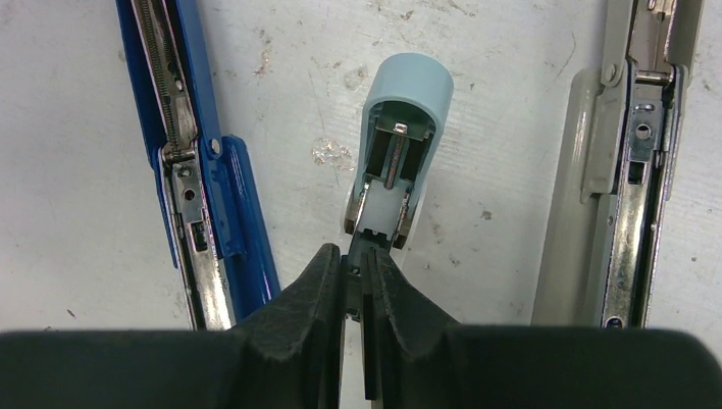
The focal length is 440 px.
How far is the surface at <238, 282> from where the picture was taken? Reply in plain English.
From the viewpoint of this photo, the surface at <238, 282> is 6.6 inches away.
Could you work out the distance between the surface at <329, 104> and the surface at <238, 282>? Reply in plain English.
From the surface at <329, 104> to the surface at <238, 282> it is 3.1 inches.
i need the depth for the surface at <682, 326>
Reply in plain English.
The distance from the camera to the surface at <682, 326> comes out to 6.8 inches.
How far does the surface at <648, 288> lie from the point of view of this shot? Reply in plain English.
The camera is separated from the surface at <648, 288> by 5.8 inches.
Find the distance between the surface at <329, 104> and the camera. Reply in plain English.
The range from the camera to the surface at <329, 104> is 7.1 inches.
So which is further, the surface at <440, 94> or the surface at <306, 67>? Reply in plain English.
Of the surface at <440, 94> and the surface at <306, 67>, the one farther from the camera is the surface at <306, 67>.
